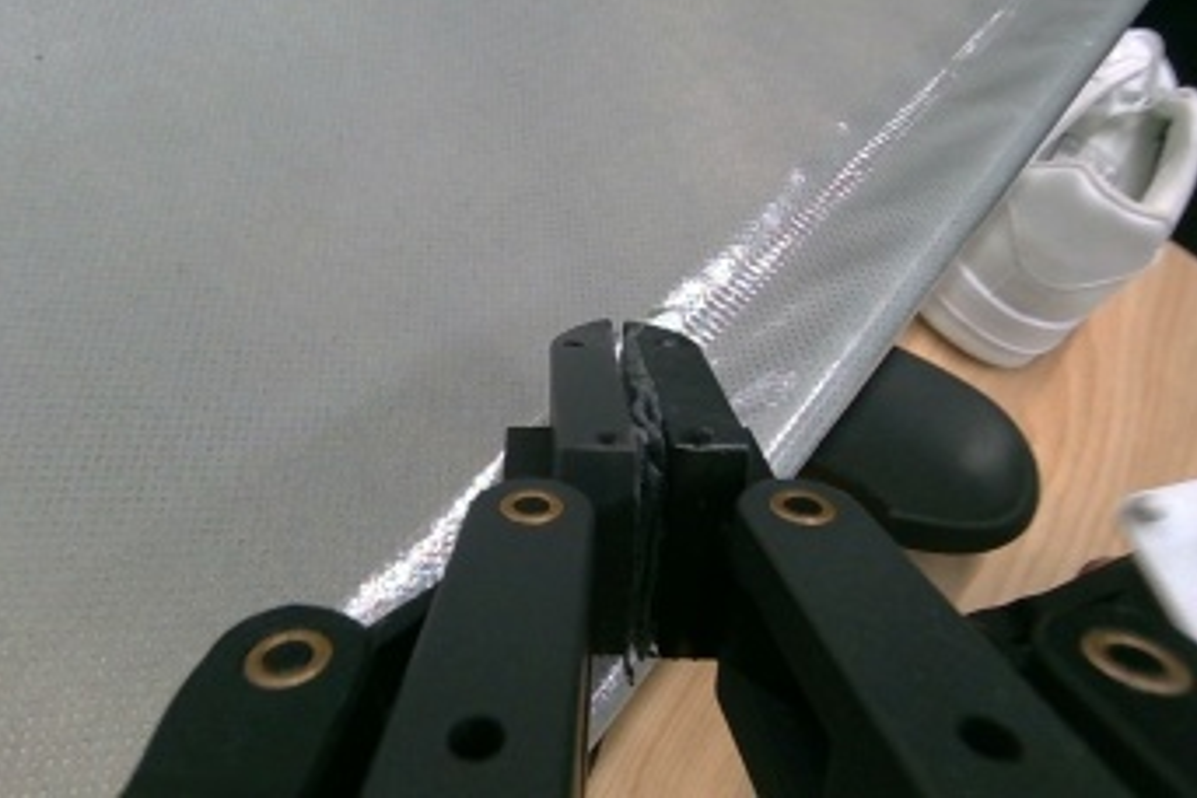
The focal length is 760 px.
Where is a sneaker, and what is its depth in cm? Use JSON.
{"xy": [1076, 229], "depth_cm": 32.4}
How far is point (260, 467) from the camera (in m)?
0.106
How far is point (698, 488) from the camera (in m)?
0.080
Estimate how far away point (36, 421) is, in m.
0.101
